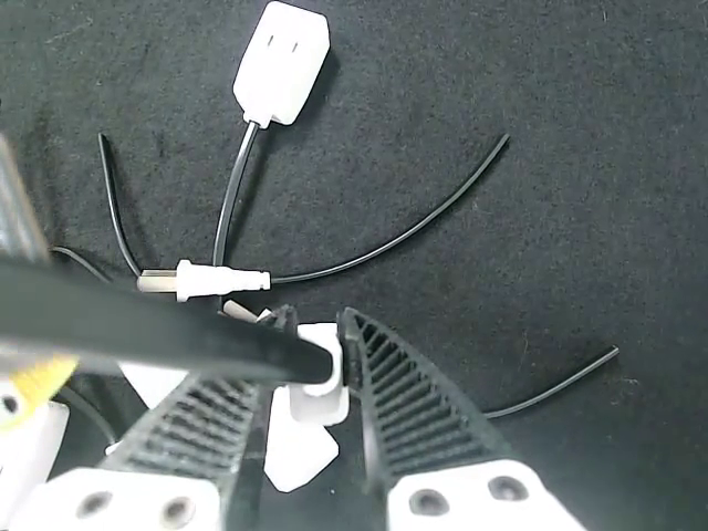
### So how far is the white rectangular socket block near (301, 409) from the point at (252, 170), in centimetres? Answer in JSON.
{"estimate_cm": 14.4}

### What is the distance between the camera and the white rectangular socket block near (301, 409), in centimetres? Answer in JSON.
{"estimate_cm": 11.9}

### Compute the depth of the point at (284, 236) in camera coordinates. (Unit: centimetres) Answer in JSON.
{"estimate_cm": 22.8}

